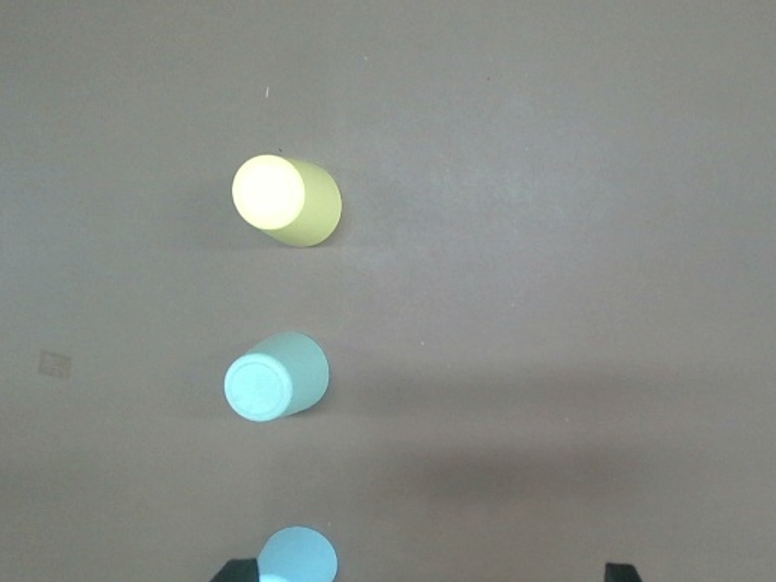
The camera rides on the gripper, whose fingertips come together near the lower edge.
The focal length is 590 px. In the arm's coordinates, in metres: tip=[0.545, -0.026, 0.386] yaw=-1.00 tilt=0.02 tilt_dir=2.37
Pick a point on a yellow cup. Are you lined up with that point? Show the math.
Yellow cup: pixel (287, 196)
Going straight down, the gripper lands at: (470, 377)
Error right in the image ≈ -0.137 m
Error up in the image ≈ 0.153 m
Image right, in the arm's axes = (cos(yaw), sin(yaw)) = (cos(-1.00), sin(-1.00)) = (0.540, -0.841)
Image up, in the arm's axes = (-sin(yaw), cos(yaw)) = (0.841, 0.540)
Move = error right · image right + error up · image up = -0.137 · (0.540, -0.841) + 0.153 · (0.841, 0.540) = (0.055, 0.198) m
New position = tip + move = (0.545, -0.026) + (0.055, 0.198) = (0.600, 0.172) m
Length of the move = √(0.055² + 0.198²) = 0.205 m
Lined up (within 0.02 m)? 0.205 ≥ 0.02, so no
